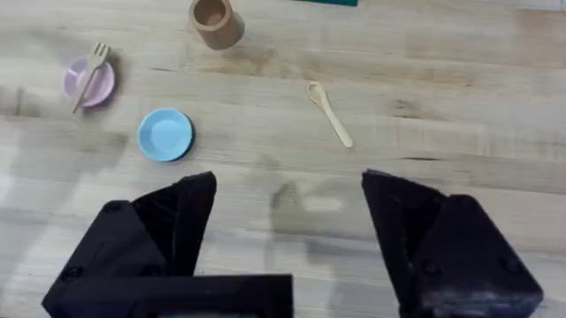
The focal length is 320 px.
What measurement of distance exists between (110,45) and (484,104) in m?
0.567

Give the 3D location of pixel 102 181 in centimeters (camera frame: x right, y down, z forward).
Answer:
(-27.0, 4.0, 47.2)

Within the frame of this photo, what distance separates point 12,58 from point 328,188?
52.5 centimetres

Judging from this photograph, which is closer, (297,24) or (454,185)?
(454,185)

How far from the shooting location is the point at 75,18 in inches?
19.97

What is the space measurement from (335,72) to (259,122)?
0.135 meters

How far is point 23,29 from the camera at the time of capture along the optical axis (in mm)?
508

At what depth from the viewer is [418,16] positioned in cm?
48.9

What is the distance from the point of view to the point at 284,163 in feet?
1.530

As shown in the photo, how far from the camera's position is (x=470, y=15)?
487 millimetres

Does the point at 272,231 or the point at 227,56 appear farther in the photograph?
the point at 227,56

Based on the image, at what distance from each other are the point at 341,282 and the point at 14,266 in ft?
1.521

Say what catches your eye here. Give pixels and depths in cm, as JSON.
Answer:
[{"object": "spoon", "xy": [330, 112], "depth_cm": 46.9}, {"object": "container", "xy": [215, 21], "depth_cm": 47.0}]

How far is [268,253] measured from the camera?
1.479 feet

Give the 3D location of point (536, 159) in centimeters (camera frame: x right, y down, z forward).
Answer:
(35.2, 0.7, 45.6)

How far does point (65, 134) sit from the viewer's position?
483 mm

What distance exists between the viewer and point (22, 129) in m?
0.487
